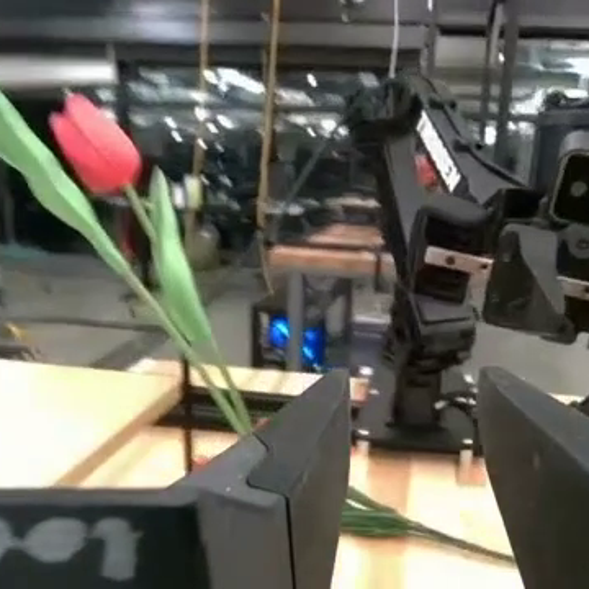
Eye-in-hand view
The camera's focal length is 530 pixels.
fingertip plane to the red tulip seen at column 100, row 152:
17.3 cm
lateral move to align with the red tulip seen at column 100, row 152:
14.5 cm to the left
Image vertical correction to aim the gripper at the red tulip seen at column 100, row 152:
up
